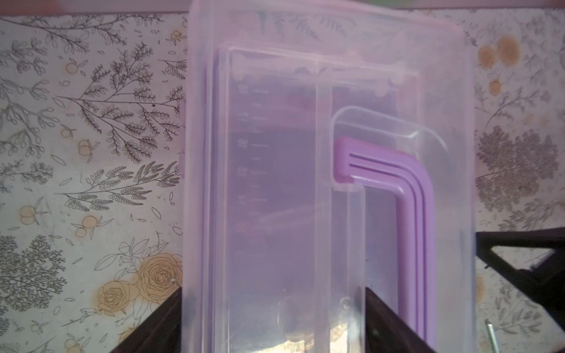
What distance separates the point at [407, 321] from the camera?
Approximately 11.8cm.
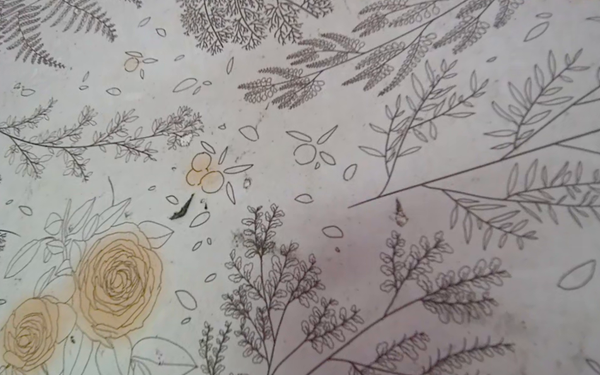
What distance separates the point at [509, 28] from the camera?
Approximately 15.6cm.
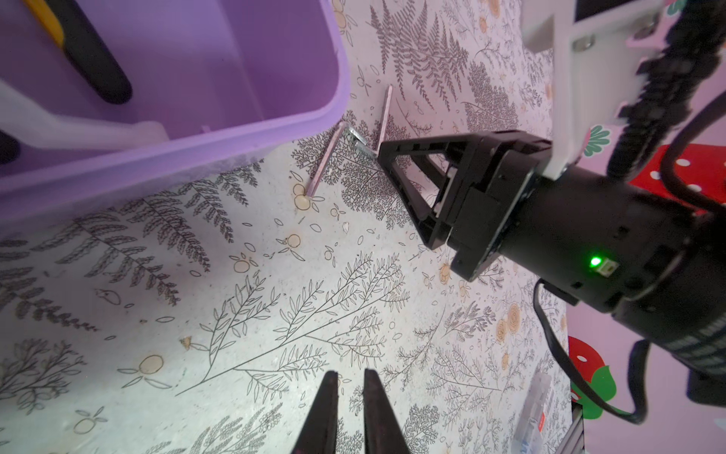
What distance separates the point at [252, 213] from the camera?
Approximately 14.6cm.
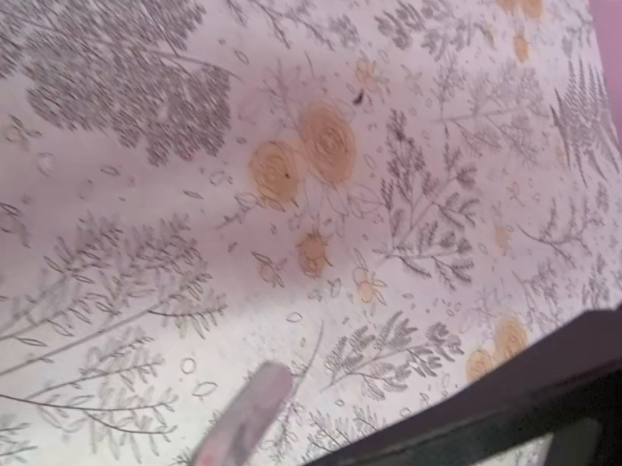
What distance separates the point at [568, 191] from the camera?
Approximately 46.7cm.
